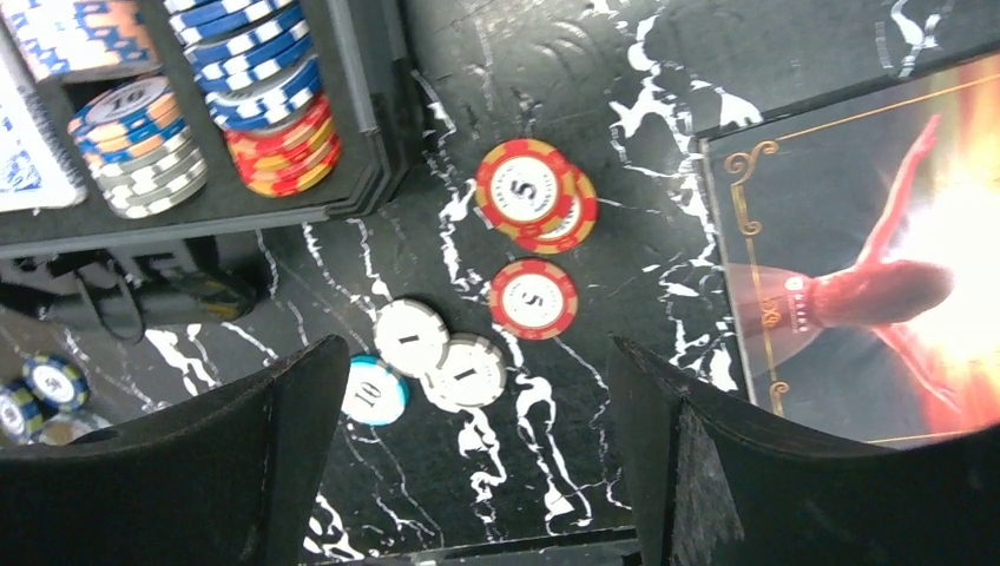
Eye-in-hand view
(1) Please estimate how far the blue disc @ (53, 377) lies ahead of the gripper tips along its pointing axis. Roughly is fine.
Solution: approximately 8cm
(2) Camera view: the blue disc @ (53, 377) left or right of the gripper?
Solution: left
